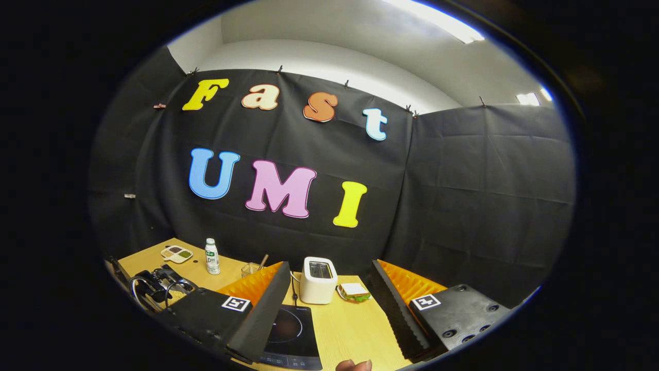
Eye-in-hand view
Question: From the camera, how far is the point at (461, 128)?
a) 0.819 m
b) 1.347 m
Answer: a

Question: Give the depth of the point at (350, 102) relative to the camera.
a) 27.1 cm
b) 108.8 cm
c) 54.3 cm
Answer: b

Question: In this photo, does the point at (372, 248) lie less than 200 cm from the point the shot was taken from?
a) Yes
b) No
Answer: a

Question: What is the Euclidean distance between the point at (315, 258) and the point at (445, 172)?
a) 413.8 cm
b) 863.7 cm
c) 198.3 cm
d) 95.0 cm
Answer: d

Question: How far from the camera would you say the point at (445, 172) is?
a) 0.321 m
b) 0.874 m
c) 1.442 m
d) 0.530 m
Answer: b

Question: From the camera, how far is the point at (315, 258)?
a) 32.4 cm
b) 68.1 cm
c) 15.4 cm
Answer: b

